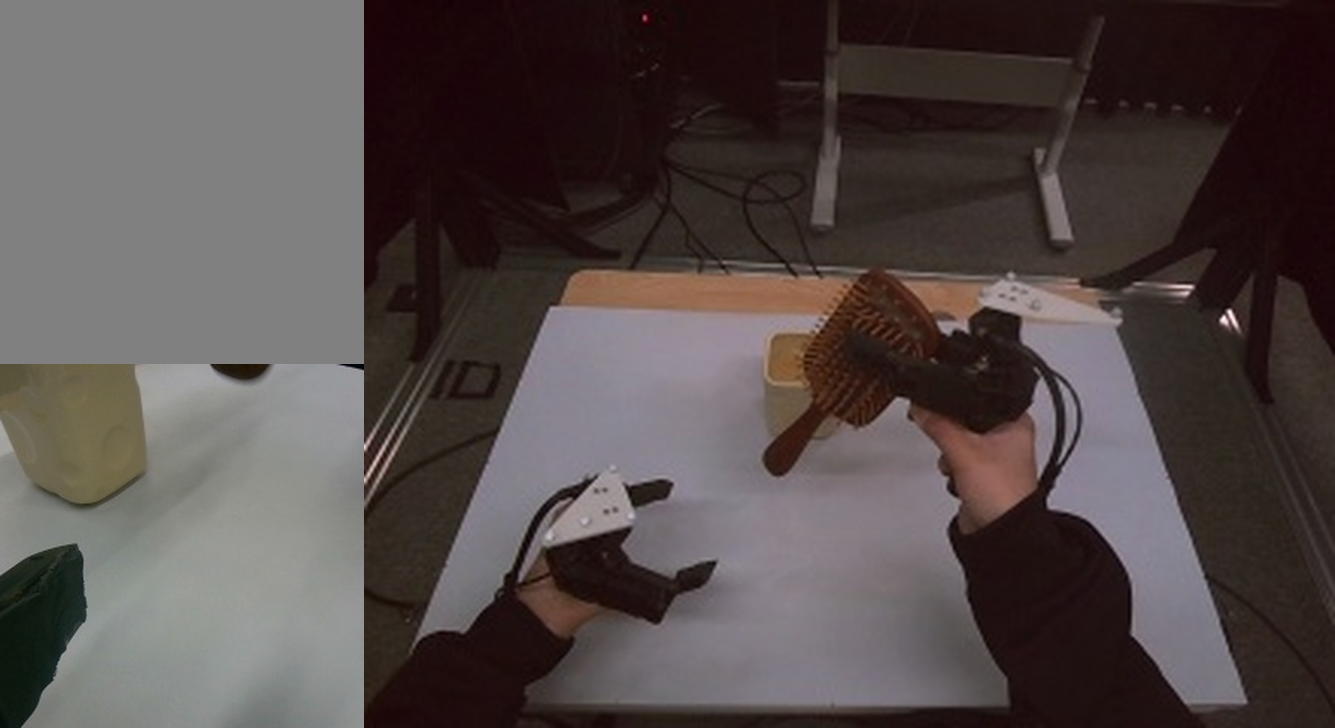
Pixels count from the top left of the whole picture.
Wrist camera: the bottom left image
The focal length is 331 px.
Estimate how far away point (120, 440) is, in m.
0.247
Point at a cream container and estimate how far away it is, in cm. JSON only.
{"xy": [76, 433], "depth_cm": 21.3}
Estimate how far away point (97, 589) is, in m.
0.209
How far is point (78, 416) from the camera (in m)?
0.208
